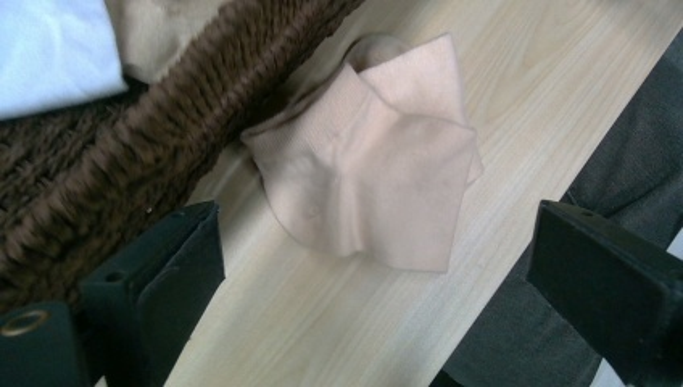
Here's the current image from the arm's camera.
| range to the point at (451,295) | 8 in |
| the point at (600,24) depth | 9 in |
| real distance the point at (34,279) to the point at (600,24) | 12 in |
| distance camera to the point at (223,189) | 8 in |
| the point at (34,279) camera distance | 3 in |
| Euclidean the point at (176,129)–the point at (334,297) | 5 in |
